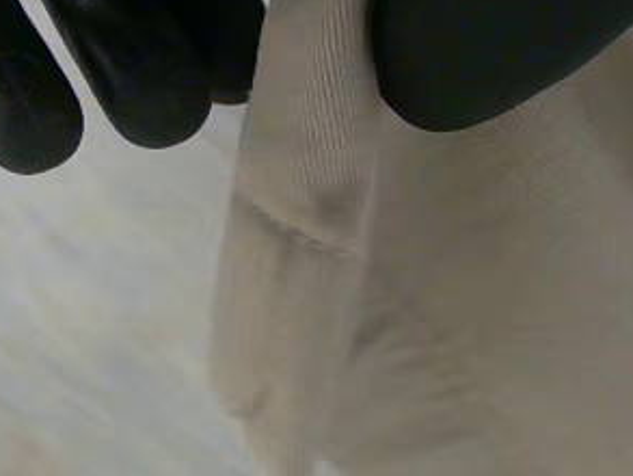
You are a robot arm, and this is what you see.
> Is point <145, 338> less than 10 in away from where the picture was taken? (Y/N)
N
> In this picture, how far from the camera is point <169, 338>?
I'd say 22.5 in.
> What distance is point <100, 219> from the camera at?
23.0 in from the camera.
